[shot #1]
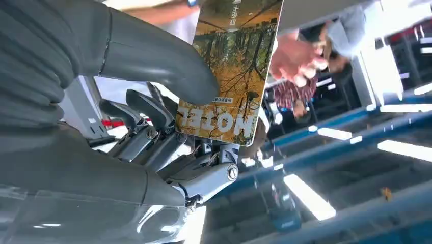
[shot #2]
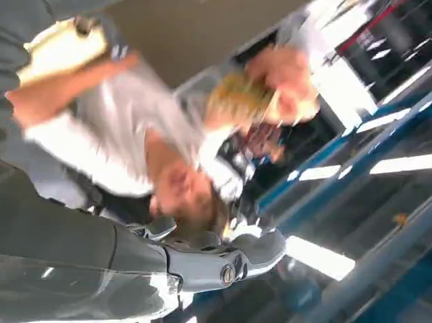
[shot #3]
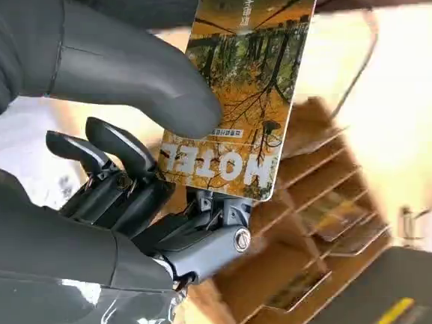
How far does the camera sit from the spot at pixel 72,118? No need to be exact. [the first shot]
1.3 meters
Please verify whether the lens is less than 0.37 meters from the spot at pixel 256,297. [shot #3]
Yes
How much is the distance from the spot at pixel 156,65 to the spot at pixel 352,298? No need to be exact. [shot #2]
2.6 meters
